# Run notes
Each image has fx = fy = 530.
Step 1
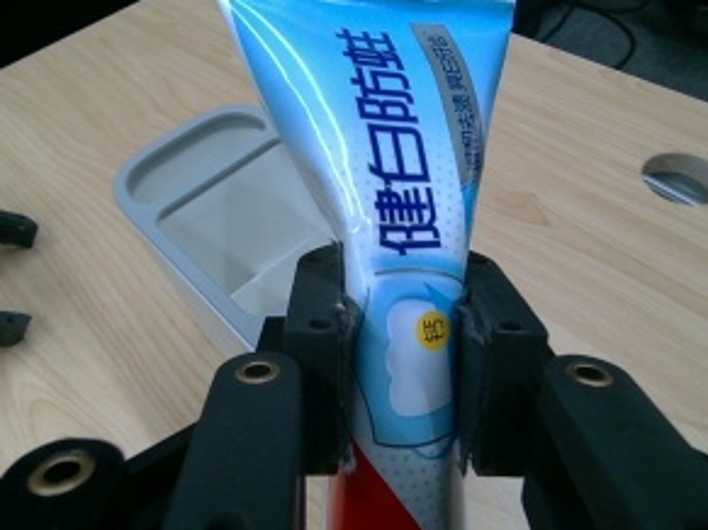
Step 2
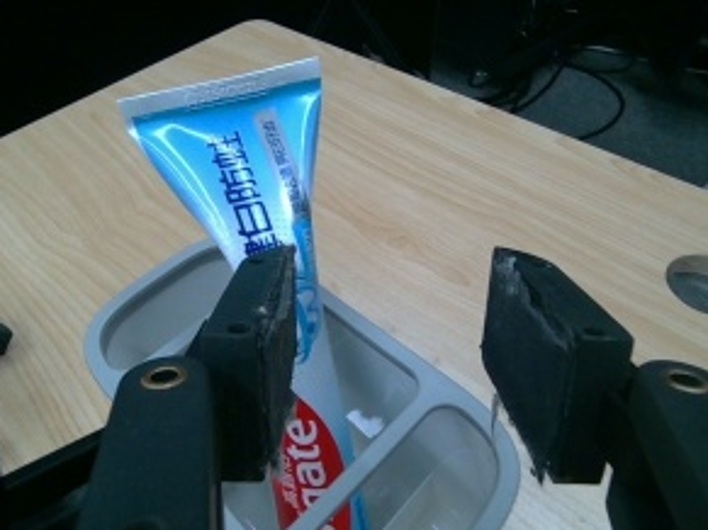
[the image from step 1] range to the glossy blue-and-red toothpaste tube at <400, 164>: 9.1 centimetres
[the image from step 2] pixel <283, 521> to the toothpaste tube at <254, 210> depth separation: 3.1 centimetres
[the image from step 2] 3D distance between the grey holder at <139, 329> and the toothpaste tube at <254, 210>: 8.2 centimetres
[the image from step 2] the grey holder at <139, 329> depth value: 20.1 centimetres
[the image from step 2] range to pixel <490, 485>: 16.4 centimetres
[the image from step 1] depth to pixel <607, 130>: 38.1 centimetres
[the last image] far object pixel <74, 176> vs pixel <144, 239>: pixel <74, 176>
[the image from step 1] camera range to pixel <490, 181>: 35.9 centimetres
